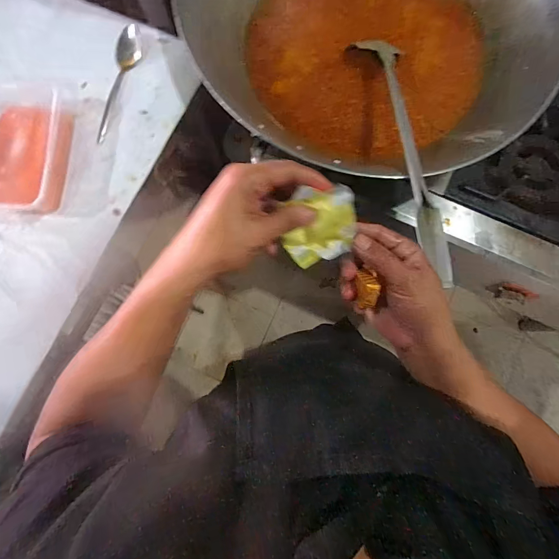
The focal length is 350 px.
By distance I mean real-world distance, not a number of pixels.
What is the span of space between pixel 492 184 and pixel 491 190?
1.2 cm

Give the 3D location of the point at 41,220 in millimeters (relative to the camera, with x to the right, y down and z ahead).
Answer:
(-327, -82, 476)

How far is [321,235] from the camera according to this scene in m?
0.302

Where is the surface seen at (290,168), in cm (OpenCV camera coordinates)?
(0.9, -8.5, 26.4)

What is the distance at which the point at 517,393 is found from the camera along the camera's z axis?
1431 millimetres

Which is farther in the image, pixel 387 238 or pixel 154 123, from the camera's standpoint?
pixel 154 123

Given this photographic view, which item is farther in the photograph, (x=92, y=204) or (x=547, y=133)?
(x=547, y=133)

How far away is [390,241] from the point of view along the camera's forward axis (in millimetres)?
316

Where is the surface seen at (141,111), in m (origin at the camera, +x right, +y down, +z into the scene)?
(-0.200, -0.243, 0.501)

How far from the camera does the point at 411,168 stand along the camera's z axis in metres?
0.437

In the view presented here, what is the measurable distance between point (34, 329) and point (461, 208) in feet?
2.243

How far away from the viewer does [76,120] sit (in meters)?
0.490

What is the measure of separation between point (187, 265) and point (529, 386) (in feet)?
5.347

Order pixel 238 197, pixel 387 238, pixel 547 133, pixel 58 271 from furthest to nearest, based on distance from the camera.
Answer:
pixel 547 133, pixel 58 271, pixel 387 238, pixel 238 197

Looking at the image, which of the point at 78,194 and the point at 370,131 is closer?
the point at 78,194

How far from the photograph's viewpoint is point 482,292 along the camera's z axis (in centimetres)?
79.2

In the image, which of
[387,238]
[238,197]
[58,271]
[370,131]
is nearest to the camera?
[238,197]

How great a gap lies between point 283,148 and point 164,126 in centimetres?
18.8

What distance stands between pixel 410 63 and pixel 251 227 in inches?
20.51

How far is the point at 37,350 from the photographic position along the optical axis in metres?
0.459

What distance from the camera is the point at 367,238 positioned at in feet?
0.986

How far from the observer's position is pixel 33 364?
18.17 inches

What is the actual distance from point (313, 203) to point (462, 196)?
437mm
